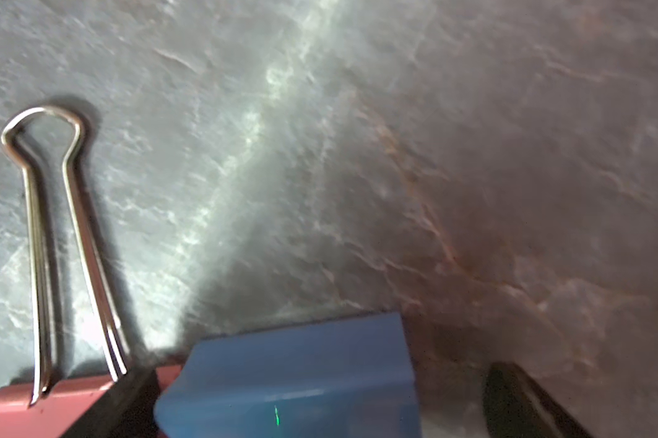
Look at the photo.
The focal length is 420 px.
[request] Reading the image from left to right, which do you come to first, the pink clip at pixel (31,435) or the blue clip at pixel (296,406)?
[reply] the pink clip
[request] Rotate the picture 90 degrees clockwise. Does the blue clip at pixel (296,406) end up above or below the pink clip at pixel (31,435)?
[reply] below
